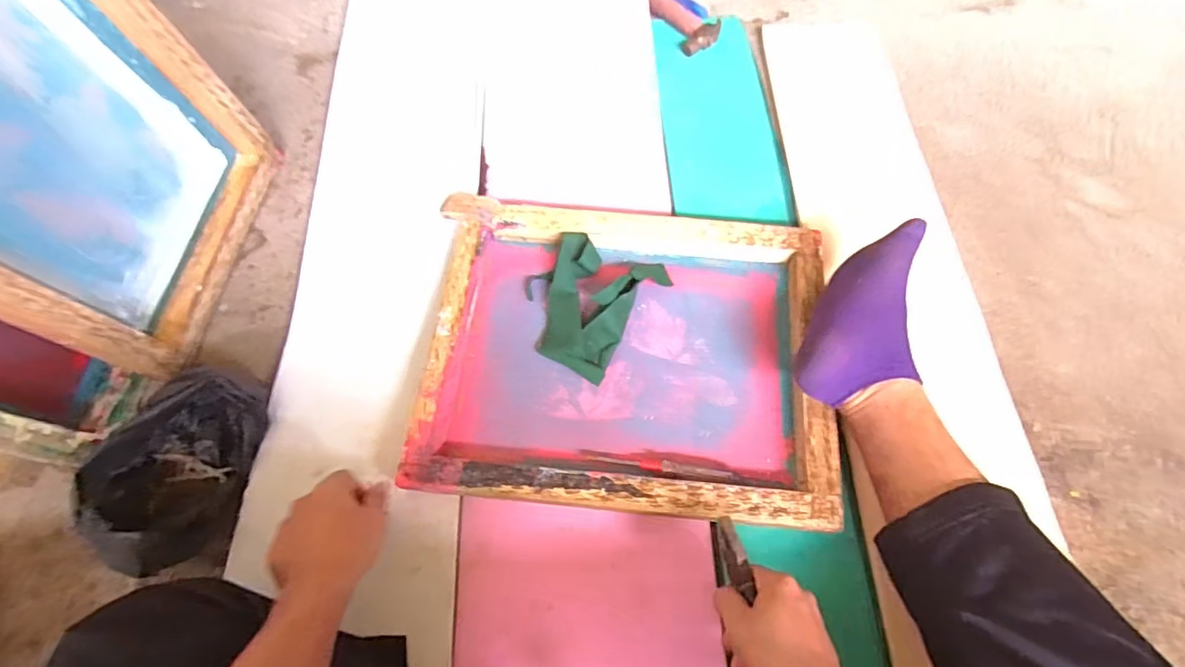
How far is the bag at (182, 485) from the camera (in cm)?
57.6
